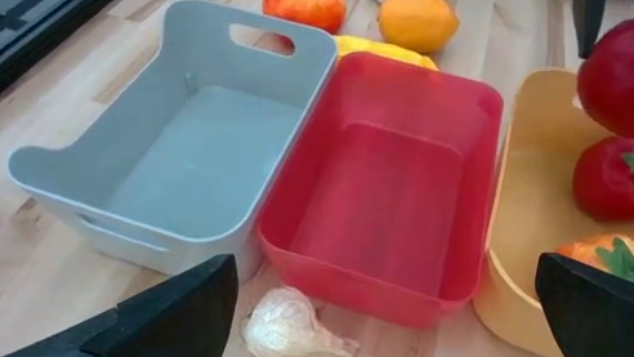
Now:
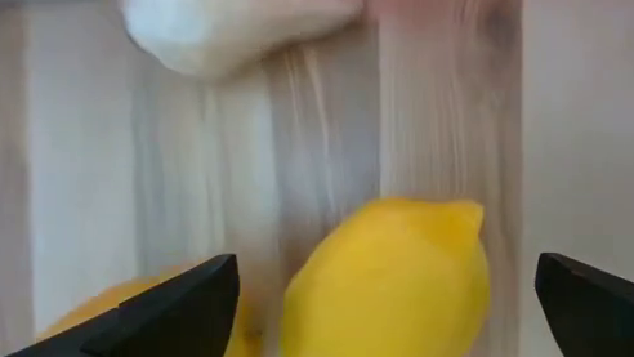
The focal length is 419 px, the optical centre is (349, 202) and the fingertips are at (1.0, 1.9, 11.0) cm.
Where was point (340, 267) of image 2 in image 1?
out of view
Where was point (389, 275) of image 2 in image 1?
out of view
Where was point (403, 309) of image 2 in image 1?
out of view
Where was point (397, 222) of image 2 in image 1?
out of view
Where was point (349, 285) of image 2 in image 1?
out of view
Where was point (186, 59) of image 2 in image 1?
[266, 354]
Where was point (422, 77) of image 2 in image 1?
out of view
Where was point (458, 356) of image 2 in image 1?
out of view
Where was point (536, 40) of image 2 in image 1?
out of view
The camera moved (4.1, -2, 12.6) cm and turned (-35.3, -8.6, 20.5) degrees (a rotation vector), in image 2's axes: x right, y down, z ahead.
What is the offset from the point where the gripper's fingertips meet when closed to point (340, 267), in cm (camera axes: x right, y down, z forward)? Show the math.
In image 1: out of view, so can't triangulate
Depth ≈ 10.2 cm
Right of the camera = (x - centre x) * depth / focal length = (340 - 349) * 10.2 / 419 = -0.2 cm
Down from the camera = (y - centre y) * depth / focal length = (267 - 202) * 10.2 / 419 = 1.6 cm
Offset = (right, down, depth) - fingertips = (-0.2, 1.6, 10.2) - (1.0, 1.9, 11.0) = (-1.2, -0.3, -0.8) cm
Between the fingers? yes
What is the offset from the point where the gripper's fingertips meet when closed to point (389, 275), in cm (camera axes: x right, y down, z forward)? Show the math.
In image 1: out of view, so can't triangulate
Depth ≈ 10.0 cm
Right of the camera = (x - centre x) * depth / focal length = (389 - 349) * 10.0 / 419 = 1.0 cm
Down from the camera = (y - centre y) * depth / focal length = (275 - 202) * 10.0 / 419 = 1.7 cm
Offset = (right, down, depth) - fingertips = (1.0, 1.7, 10.0) - (1.0, 1.9, 11.0) = (0.0, -0.2, -1.0) cm
Between the fingers? yes
